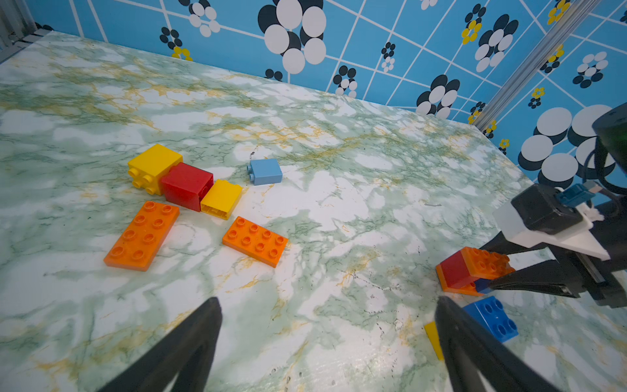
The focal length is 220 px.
Prompt: If the gripper drifted off the yellow brick at pixel (x=154, y=163) and ended up over the pale blue brick at pixel (x=266, y=171), which way did it drift, right or left?
Response: Right.

Prompt: Someone named the side of the pale blue brick at pixel (x=266, y=171) that the yellow brick at pixel (x=154, y=163) is on and got it right. Which side did they name, right or left?
Response: Left.

Prompt: After a pan to centre the red brick at pixel (x=187, y=185) that stops halfway, on which side of centre does the red brick at pixel (x=187, y=185) remain, left or right?
Response: Left.

